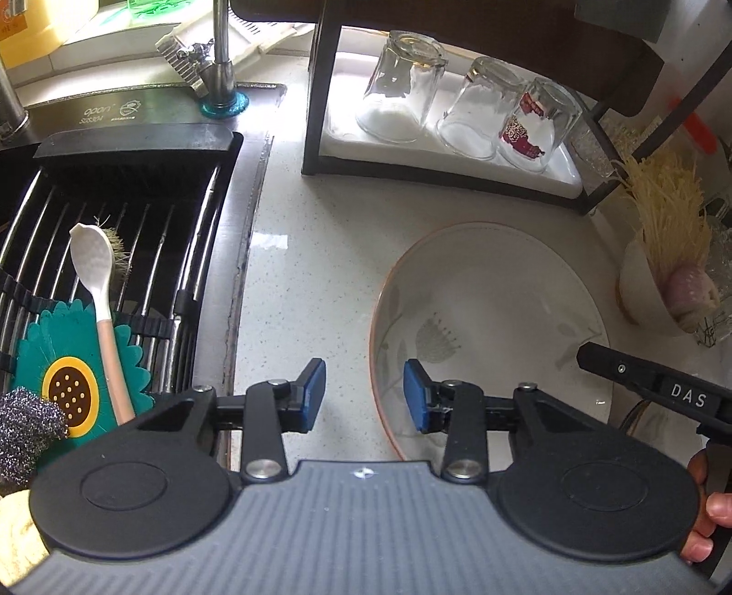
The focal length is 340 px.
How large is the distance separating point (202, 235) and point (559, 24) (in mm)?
320

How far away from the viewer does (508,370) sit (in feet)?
0.706

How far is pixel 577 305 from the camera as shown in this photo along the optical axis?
0.728 ft

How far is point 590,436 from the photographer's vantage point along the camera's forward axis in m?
0.062

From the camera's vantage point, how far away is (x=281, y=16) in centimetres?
19.2

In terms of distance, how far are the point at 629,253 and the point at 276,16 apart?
359mm

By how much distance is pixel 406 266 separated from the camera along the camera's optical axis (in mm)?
196

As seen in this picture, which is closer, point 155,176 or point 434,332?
point 434,332

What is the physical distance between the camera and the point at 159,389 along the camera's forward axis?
0.759 feet

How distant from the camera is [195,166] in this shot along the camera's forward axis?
24.7 cm

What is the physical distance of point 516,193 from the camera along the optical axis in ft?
0.933

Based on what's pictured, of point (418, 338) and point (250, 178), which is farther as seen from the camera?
point (250, 178)

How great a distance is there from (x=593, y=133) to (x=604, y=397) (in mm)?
265

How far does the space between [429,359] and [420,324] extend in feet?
0.073

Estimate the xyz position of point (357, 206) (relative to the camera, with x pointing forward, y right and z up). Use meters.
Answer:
(0.245, -0.007, 0.059)

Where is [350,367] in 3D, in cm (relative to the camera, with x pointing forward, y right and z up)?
(19.9, -0.9, -4.7)

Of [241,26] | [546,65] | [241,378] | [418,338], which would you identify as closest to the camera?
[241,378]

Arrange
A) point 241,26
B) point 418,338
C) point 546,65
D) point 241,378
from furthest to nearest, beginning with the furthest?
point 241,26
point 546,65
point 418,338
point 241,378

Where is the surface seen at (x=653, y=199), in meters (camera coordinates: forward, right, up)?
(0.195, 0.230, 0.071)

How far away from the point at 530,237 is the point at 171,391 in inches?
10.17

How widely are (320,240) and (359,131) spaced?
0.107 metres

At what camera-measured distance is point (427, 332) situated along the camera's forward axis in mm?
210

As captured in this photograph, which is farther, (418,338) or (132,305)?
(132,305)
